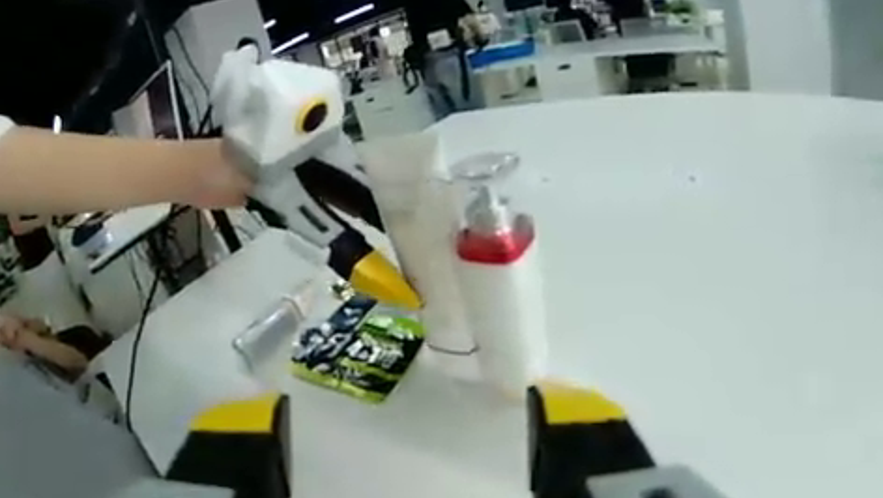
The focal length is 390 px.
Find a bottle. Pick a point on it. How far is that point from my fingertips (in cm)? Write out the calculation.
Where the fingertips would meet: pixel (440, 379), depth ≈ 12.8 cm
Bottle: pixel (496, 253), depth ≈ 19.9 cm
Ahead = object depth − fingertip depth = 19.9 − 12.8 = 7.1 cm
Right of the fingertips ≈ 3.5 cm
Down from the fingertips ≈ -3.7 cm
Straight-line distance = √(ahead² + right² + down²) = √(7.1² + 3.5² + (-3.7)²) = 8.7 cm
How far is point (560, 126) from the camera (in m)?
0.802
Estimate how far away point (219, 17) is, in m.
3.982
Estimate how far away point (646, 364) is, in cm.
22.9
